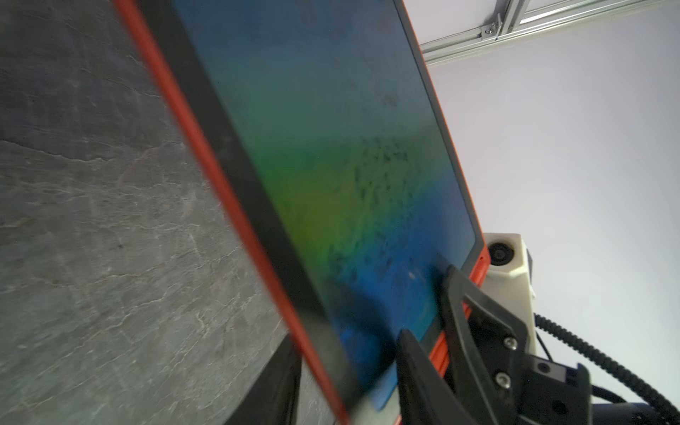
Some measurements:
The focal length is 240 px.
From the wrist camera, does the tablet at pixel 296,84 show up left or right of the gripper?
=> Relative to my fingers, the tablet at pixel 296,84 is on my left.
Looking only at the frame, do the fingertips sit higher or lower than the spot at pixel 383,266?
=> The fingertips are lower in the frame.
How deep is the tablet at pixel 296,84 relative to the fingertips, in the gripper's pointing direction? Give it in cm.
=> The fingertips would draw level with the tablet at pixel 296,84 after a forward move of 2.2 cm.
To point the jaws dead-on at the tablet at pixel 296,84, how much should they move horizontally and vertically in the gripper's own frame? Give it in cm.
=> To center the tablet at pixel 296,84 on the tool axis, the gripper moves 1.5 cm to the left and 8.7 cm up.
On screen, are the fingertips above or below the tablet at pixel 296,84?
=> The fingertips appear below the tablet at pixel 296,84 in the camera image.
